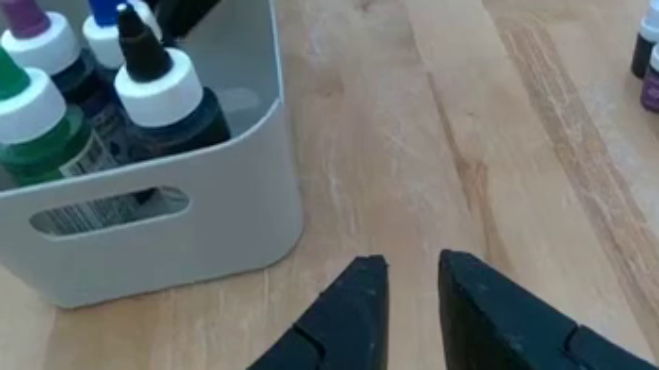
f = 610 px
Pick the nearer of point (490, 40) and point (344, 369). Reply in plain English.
Of point (490, 40) and point (344, 369), nearest the camera position is point (344, 369).
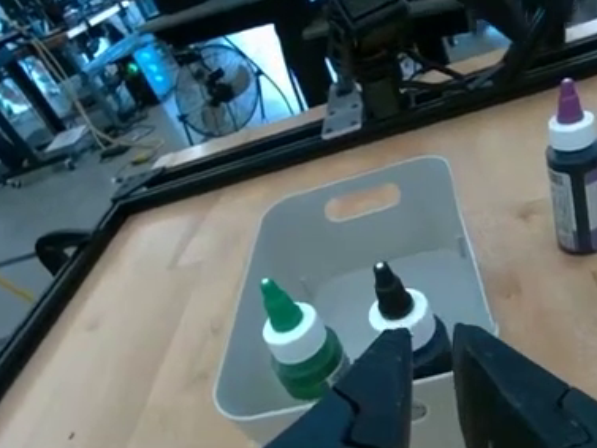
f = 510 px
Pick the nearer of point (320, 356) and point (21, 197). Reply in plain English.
Of point (320, 356) and point (21, 197), nearest the camera position is point (320, 356).
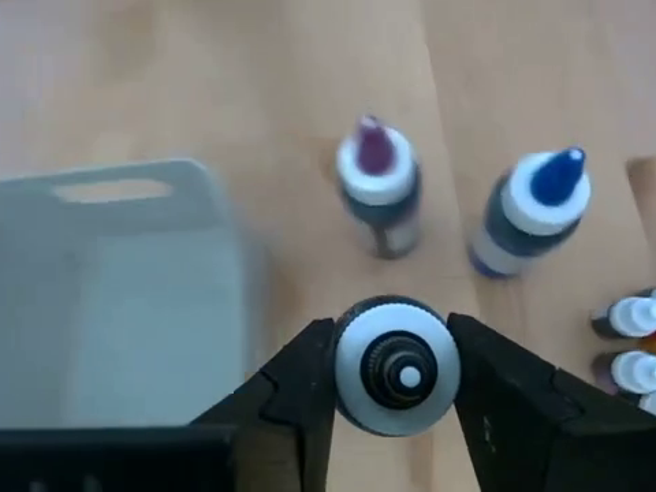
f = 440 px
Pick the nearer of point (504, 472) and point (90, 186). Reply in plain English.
Of point (504, 472) and point (90, 186), nearest the camera position is point (504, 472).
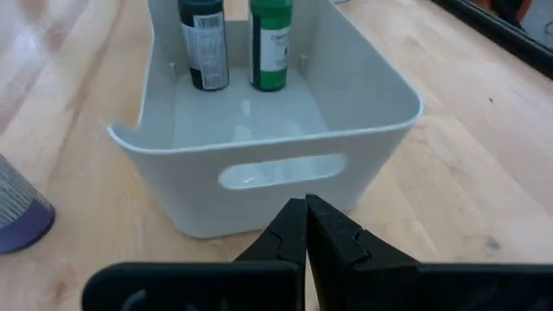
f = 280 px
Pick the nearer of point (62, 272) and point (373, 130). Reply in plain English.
Of point (62, 272) and point (373, 130), nearest the camera position is point (373, 130).
